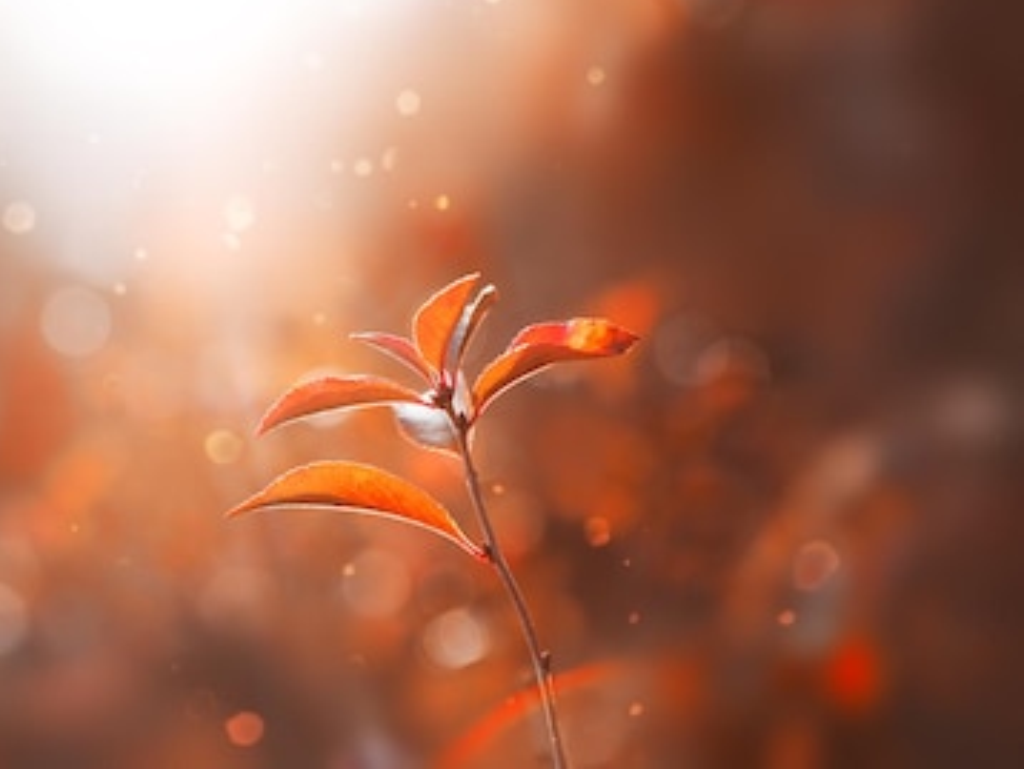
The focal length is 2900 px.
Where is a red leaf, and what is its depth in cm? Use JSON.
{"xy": [358, 498], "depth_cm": 46.6}
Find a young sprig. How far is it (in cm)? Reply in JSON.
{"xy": [424, 404], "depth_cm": 47.5}
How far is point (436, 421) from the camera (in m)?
0.478
